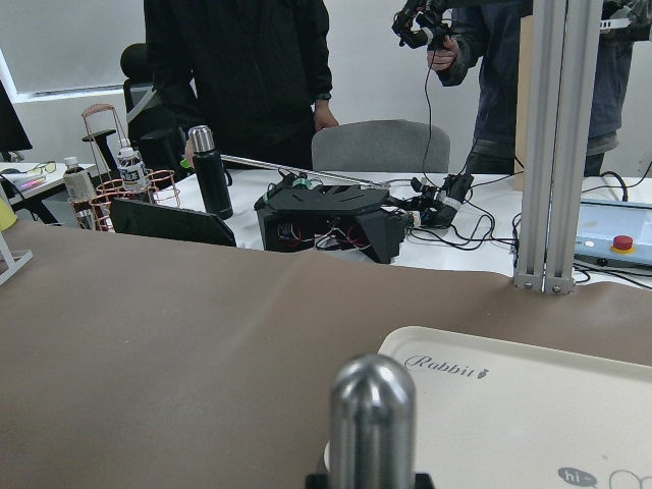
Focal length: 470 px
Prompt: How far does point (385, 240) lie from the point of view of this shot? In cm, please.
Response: About 90.2 centimetres from the camera.

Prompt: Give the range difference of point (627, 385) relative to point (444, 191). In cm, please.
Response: Estimated -59.4 centimetres.

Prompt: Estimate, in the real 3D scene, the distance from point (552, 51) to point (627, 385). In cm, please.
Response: Somewhere around 34.2 centimetres.

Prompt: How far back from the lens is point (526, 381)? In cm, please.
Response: Maybe 47.8 centimetres.

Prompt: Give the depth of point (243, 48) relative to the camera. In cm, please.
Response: I'd estimate 150.0 centimetres.

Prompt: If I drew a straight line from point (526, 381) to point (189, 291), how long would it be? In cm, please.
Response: I get 49.3 centimetres.

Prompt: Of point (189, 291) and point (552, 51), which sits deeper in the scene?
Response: Point (189, 291), it's more distant.

